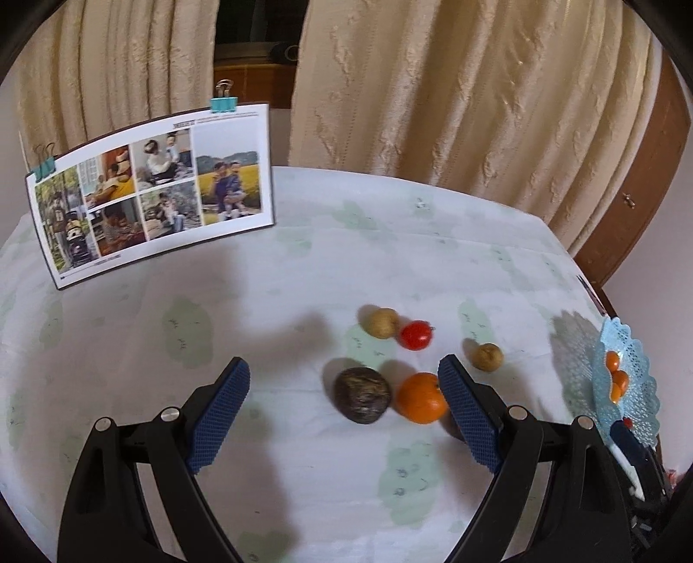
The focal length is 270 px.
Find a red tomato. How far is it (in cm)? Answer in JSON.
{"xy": [415, 337], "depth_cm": 21.2}
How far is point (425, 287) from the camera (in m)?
0.276
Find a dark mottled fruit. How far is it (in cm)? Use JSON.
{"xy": [362, 392], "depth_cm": 17.0}
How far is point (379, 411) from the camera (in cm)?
16.8
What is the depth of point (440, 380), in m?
0.111
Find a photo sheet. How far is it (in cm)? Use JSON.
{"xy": [172, 182], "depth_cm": 21.2}
